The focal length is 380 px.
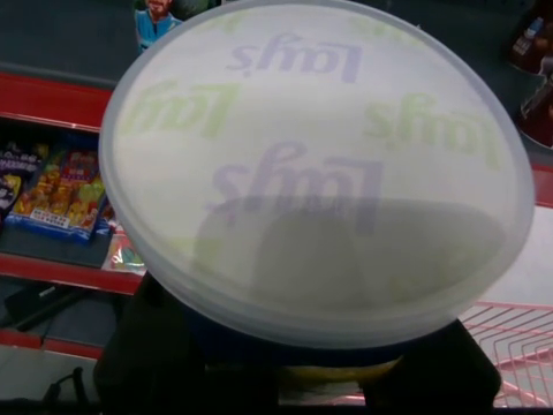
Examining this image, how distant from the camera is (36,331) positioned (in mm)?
934

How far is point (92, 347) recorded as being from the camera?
95.0 cm

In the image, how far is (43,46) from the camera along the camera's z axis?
1.206ft

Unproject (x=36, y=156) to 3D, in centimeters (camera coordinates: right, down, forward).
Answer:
(-49.4, -10.5, 74.5)

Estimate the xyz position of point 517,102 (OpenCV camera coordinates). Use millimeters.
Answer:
(255, -112, 431)

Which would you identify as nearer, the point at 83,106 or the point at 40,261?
the point at 83,106

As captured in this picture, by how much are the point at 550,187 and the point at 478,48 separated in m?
0.199

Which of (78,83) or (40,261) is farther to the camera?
(40,261)

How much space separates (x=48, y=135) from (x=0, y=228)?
228 millimetres

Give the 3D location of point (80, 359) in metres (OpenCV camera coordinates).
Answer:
(-0.515, 0.398, 0.956)

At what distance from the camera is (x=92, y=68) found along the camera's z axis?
0.358 metres

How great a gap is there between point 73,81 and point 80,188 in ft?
1.372

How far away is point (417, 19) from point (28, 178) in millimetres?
726

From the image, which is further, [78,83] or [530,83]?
[530,83]

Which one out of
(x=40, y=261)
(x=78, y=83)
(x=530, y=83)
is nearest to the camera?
(x=78, y=83)

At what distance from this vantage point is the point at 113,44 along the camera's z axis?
0.388 meters

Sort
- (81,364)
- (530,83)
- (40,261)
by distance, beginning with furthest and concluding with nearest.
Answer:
(81,364) → (40,261) → (530,83)

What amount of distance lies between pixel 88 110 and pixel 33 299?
0.810 m

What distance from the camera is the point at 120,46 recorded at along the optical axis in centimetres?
38.7

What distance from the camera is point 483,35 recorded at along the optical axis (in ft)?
1.700

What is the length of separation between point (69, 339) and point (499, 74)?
3.445ft

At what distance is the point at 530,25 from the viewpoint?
0.451 meters

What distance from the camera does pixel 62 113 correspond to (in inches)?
13.64
